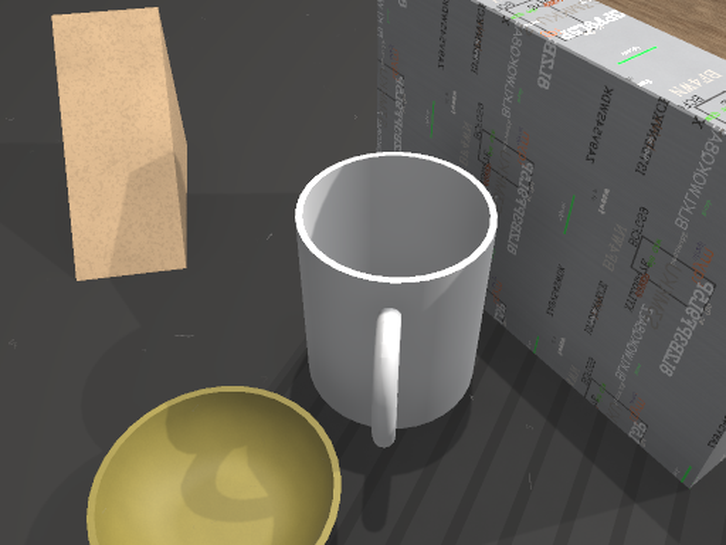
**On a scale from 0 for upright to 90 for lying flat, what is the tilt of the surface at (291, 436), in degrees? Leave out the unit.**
34

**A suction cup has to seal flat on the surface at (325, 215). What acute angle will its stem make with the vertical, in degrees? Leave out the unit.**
90

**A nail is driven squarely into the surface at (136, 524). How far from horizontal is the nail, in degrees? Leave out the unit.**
48

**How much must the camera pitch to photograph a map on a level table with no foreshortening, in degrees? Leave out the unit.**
45

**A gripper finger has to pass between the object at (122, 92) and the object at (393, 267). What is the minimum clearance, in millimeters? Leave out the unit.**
97

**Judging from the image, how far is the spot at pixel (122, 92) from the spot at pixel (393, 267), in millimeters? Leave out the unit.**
202

